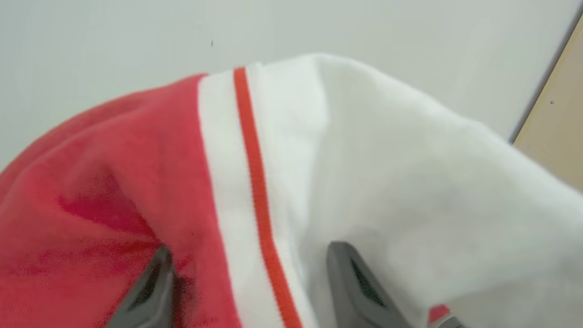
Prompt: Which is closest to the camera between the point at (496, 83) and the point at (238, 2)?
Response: Looks like the point at (238, 2).

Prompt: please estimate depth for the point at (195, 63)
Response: Depth: 686 mm.

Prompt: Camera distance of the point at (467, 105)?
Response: Depth: 1362 mm.

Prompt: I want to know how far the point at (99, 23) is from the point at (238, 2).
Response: I get 239 mm.

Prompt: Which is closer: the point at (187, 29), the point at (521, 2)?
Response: It's the point at (187, 29).

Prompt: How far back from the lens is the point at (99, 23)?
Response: 563 mm or so.

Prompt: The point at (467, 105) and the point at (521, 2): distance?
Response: Straight line: 323 mm.

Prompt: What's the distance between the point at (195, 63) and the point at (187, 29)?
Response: roughly 55 mm

